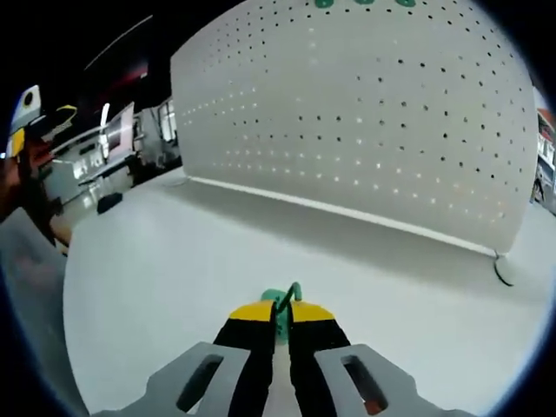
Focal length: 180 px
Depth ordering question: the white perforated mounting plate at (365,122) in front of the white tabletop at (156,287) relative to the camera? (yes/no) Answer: no
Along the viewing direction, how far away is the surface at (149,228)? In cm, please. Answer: I'd say 24.7 centimeters.
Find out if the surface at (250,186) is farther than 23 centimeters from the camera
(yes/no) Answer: yes
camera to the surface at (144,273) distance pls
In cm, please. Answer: Maybe 16.2 centimeters.
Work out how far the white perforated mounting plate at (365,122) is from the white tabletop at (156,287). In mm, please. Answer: Roughly 286 millimeters.
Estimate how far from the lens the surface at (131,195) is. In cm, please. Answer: That's 42.3 centimeters.
